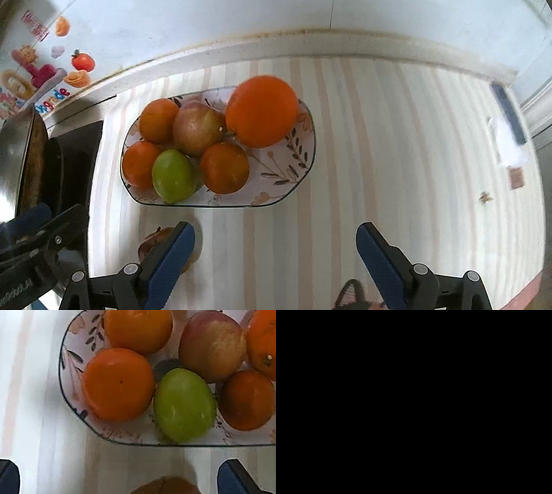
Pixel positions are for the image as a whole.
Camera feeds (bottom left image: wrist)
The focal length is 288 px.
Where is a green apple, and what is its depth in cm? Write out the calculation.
Position in the image: (184, 405)
Edge pixels: (166, 374), (199, 438)
Apparent size = √((199 - 166)² + (438 - 374)²) = 72 px
Physical size ≈ 6.0 cm
Depth = focal length · physical size / apparent size = 288 · 6.0 / 72 = 24.0 cm
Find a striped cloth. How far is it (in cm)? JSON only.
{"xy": [40, 440], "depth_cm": 27.0}
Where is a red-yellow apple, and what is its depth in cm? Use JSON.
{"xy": [212, 345], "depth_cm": 23.4}
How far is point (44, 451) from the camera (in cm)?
26.6
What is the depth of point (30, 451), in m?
0.266
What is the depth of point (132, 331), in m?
0.250
